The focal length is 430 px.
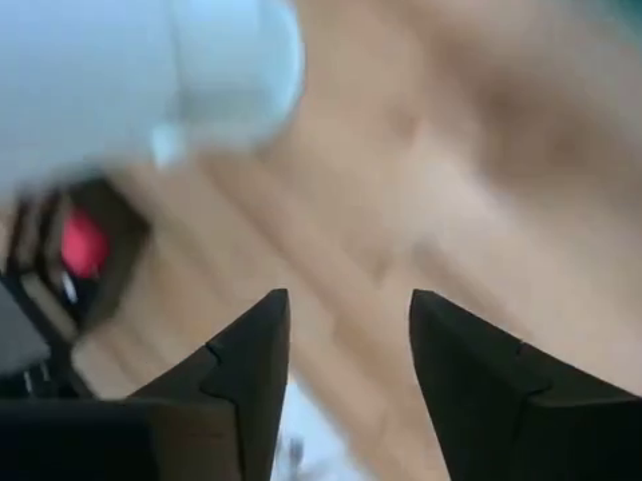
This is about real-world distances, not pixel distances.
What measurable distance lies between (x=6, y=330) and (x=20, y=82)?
54.6 cm

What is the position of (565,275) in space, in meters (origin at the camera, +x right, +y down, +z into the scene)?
(0.126, 0.018, 0.225)

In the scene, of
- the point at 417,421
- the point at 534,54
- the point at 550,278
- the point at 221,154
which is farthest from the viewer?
the point at 221,154

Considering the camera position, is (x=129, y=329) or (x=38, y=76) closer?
(x=38, y=76)

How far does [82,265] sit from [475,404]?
0.381 meters

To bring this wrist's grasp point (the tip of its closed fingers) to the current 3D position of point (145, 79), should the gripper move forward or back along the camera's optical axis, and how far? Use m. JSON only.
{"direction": "forward", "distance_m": 0.053}

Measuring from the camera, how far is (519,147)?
8.68 inches

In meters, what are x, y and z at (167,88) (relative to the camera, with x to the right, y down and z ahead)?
(-0.061, -0.061, 0.173)

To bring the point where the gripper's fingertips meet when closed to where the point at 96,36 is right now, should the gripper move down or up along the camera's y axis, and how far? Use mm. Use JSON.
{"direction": "up", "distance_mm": 87}

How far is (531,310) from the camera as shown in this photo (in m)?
0.237

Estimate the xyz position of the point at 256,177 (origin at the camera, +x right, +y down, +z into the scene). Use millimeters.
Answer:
(-45, -44, 304)

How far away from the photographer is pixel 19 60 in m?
0.130

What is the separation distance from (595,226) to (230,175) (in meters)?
0.228

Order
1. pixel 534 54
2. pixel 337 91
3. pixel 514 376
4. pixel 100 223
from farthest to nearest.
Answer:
pixel 100 223 → pixel 337 91 → pixel 534 54 → pixel 514 376

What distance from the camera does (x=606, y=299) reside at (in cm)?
21.8

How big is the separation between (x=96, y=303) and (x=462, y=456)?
0.377m

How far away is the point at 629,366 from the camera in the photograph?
0.721 ft

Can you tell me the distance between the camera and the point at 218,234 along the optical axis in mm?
334

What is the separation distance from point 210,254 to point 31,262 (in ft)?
0.655

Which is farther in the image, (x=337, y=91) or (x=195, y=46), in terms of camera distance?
(x=337, y=91)

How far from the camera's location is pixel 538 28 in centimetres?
20.4

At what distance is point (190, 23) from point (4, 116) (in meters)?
0.080

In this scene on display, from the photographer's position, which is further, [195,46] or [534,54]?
[534,54]

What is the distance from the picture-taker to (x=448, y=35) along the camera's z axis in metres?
0.224

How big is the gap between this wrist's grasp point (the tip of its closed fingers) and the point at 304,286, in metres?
0.199

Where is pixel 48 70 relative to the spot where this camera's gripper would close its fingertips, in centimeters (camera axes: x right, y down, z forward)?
(-9.5, -7.2, 2.6)

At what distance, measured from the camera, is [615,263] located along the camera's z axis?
212 millimetres
